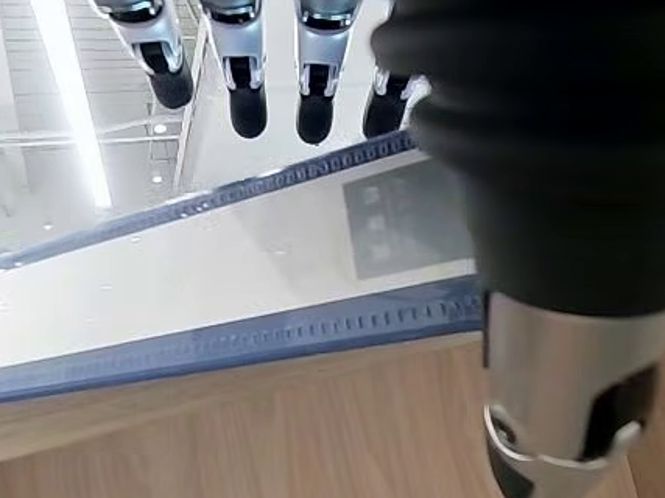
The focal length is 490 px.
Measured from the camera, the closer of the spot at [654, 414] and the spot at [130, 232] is the spot at [130, 232].
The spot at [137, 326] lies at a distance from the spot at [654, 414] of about 65 centimetres.
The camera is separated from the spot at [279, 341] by 8 centimetres.
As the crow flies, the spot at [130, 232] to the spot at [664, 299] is 9 centimetres.
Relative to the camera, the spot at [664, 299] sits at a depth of 7 centimetres.
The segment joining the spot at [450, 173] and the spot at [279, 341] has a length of 4 centimetres.
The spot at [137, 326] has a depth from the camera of 9 centimetres.
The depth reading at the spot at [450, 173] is 7 centimetres.
